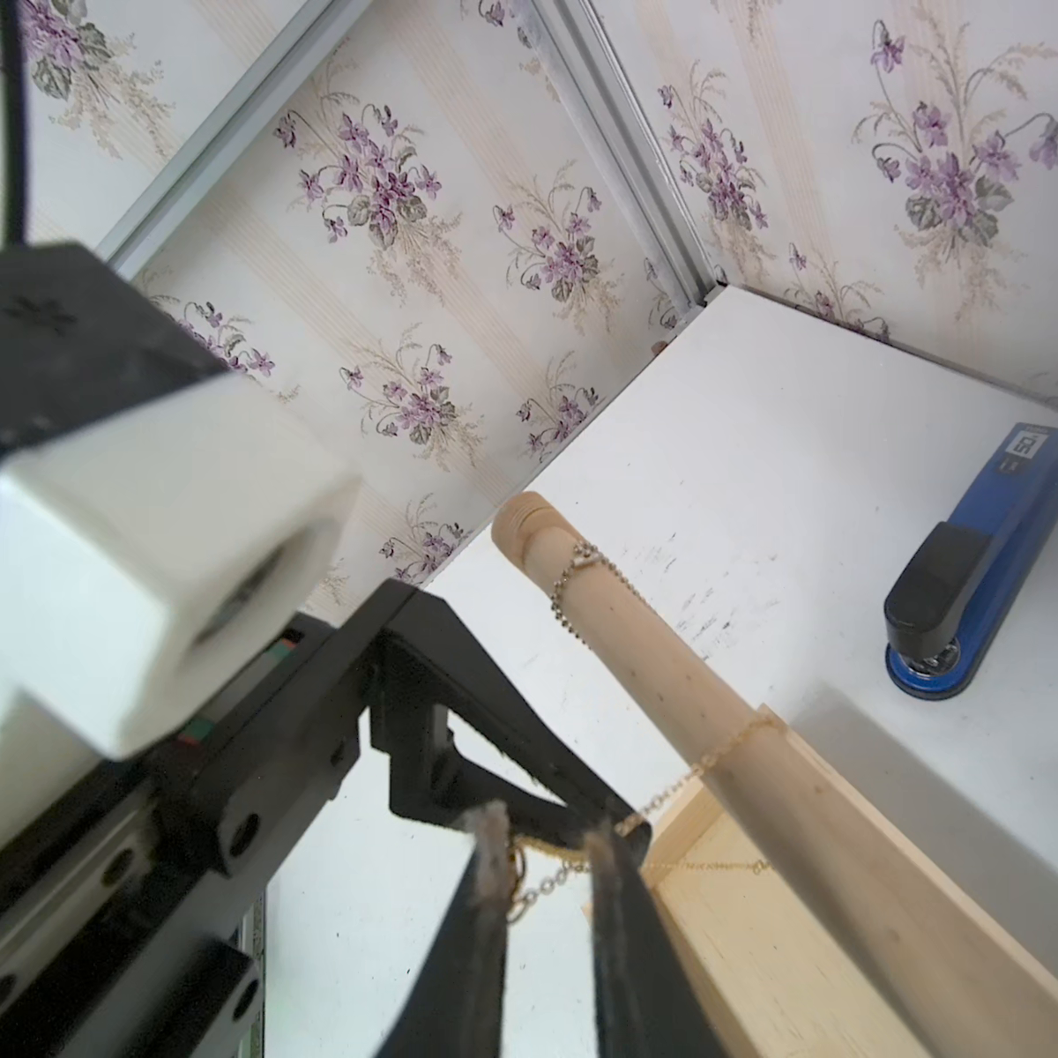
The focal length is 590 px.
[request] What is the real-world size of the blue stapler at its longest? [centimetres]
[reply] 15.4
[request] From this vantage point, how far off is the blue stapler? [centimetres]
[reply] 28.9
